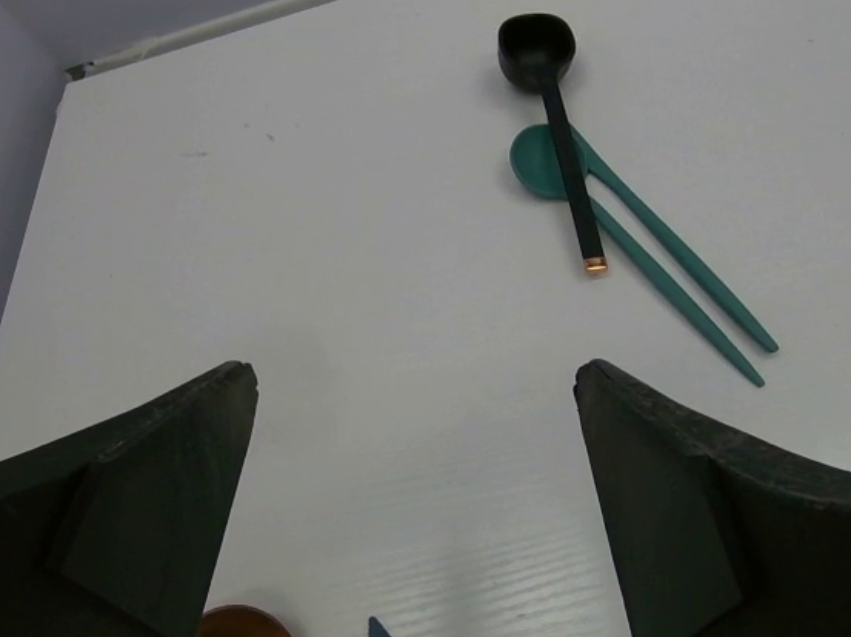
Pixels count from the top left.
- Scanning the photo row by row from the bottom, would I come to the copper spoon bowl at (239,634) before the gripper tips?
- Yes
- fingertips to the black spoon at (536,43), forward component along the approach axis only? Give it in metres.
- 0.271 metres
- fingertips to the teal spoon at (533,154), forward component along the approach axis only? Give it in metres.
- 0.190 metres
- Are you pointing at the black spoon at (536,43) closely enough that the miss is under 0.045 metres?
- No
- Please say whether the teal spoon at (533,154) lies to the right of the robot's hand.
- Yes
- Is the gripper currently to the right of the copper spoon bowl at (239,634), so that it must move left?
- Yes
